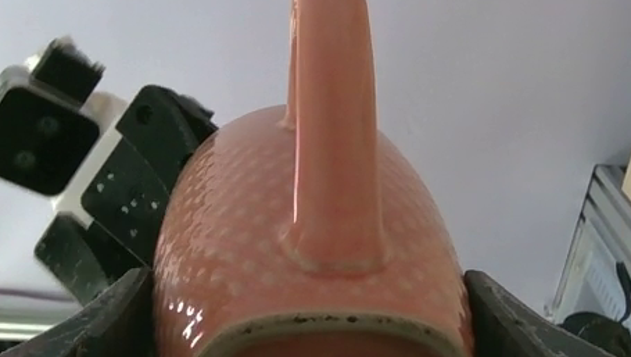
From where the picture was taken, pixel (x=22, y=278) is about 33.8 inches away.
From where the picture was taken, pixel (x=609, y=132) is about 28.2 inches away.
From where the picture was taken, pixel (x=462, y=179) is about 29.7 inches away.
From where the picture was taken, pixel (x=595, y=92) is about 27.2 inches away.
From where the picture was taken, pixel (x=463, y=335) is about 3.9 inches away.
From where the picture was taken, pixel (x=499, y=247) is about 31.7 inches away.
